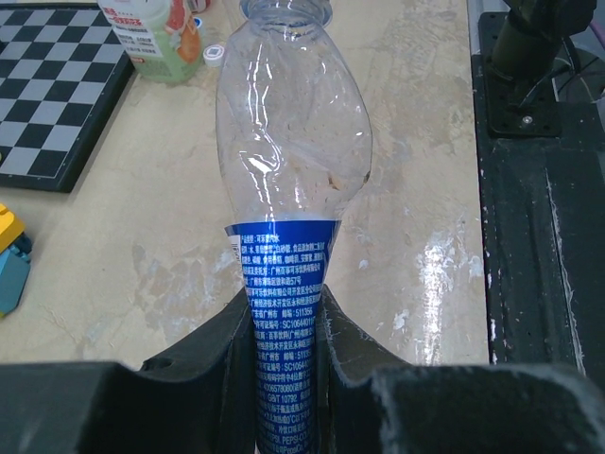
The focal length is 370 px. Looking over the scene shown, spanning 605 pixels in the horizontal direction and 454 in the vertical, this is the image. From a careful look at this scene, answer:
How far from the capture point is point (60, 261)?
1.209ft

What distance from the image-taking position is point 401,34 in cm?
47.9

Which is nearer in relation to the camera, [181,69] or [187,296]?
[187,296]

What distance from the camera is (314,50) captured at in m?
0.113

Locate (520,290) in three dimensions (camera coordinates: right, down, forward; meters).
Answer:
(0.181, 0.052, 0.312)

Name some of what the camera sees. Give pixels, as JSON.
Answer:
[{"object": "crushed clear bottle", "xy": [293, 132]}]

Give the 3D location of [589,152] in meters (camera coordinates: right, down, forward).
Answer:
(0.281, -0.077, 0.364)

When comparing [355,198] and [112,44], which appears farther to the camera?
[112,44]

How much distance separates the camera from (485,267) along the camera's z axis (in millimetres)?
328

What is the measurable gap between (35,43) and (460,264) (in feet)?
2.007

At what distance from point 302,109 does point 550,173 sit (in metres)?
0.348

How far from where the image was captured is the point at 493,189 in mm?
360

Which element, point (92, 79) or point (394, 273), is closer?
point (394, 273)

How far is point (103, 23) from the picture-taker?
50.8 centimetres

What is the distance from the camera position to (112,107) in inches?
17.86

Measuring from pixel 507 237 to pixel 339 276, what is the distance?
0.157 metres

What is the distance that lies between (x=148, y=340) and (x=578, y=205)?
411 mm

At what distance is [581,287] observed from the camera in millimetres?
306
